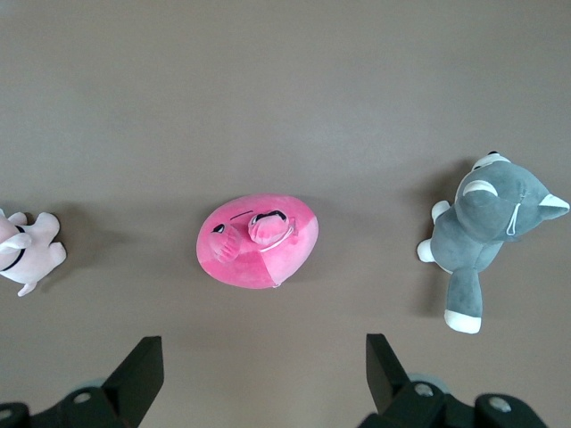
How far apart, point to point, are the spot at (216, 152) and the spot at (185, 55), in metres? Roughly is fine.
about 0.17 m
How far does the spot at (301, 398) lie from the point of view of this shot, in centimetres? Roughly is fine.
about 66 cm
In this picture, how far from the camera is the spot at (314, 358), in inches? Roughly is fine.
about 25 in
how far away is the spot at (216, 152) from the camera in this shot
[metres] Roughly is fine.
about 0.60 m
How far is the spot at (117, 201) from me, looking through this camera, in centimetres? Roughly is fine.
about 61 cm
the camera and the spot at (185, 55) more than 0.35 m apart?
yes
